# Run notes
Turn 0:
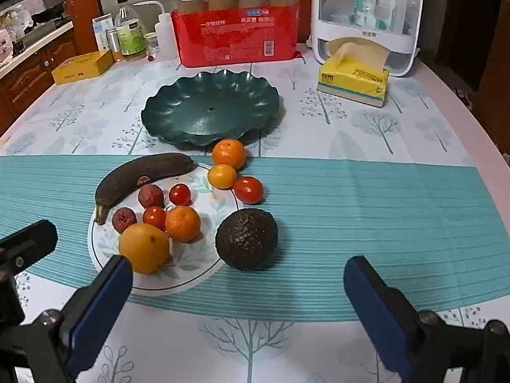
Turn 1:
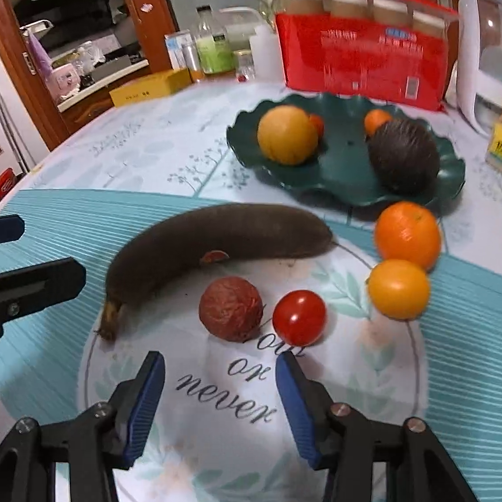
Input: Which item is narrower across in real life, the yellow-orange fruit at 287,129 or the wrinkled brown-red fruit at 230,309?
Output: The wrinkled brown-red fruit
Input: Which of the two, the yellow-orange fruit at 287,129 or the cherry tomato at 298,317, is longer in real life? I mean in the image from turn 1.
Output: The yellow-orange fruit
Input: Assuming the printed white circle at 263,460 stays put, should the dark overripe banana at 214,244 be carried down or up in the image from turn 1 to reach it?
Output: Down
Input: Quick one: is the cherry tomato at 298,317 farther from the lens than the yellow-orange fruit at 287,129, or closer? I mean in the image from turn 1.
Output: Closer
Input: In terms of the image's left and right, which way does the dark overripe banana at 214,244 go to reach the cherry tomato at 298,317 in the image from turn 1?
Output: Right
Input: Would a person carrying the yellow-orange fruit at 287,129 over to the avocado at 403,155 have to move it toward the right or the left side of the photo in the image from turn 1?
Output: Right
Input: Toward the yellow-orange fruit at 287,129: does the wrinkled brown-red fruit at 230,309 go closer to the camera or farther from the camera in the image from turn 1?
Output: Farther
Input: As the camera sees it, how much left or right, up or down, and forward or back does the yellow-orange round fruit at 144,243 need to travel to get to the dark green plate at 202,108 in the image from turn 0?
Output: Right by 1.2 inches, up by 7.5 inches, forward by 9.0 inches
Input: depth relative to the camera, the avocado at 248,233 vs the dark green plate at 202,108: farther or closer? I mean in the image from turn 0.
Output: Closer
